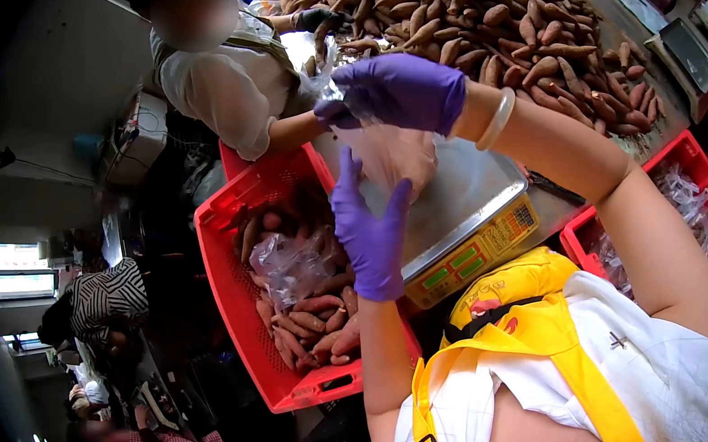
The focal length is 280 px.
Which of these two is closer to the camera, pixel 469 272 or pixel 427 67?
pixel 427 67

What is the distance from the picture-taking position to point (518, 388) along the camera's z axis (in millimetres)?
163

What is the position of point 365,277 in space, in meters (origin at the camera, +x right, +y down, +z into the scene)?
(0.013, 0.064, 0.310)

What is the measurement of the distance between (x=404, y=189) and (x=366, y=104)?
10.0 cm

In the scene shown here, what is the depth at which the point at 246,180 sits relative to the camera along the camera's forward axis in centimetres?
75.8

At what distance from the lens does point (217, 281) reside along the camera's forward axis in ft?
2.343

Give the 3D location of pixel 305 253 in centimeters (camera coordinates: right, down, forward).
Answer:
(-12.8, 8.3, 71.8)

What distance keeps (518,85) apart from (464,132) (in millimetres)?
493

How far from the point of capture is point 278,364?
2.377ft

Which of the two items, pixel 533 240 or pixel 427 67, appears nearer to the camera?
pixel 427 67

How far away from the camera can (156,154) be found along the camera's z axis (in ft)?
4.571

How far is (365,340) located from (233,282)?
580 millimetres

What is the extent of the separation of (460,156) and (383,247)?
347 mm

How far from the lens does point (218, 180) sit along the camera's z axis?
1764mm

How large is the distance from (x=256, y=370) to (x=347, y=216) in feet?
1.888

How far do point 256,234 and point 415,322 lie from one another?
0.522 metres

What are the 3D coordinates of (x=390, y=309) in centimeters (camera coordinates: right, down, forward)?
(4.5, 11.3, 33.9)

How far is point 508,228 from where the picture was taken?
51.1 centimetres

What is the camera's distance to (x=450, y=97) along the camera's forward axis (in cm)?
19.8

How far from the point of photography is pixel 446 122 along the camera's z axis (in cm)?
21.6
